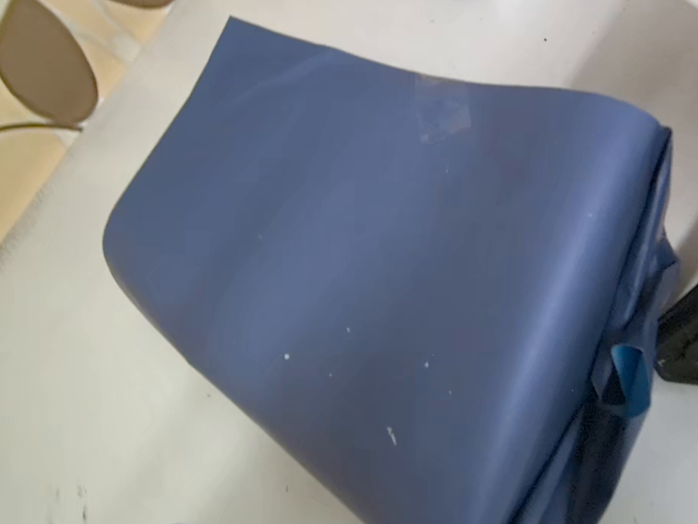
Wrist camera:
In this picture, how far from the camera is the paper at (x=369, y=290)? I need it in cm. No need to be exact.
17 cm
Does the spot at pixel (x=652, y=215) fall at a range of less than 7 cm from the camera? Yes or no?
No
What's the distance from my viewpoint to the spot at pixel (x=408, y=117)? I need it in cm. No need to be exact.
19 cm
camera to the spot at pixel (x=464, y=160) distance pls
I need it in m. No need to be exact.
0.17 m
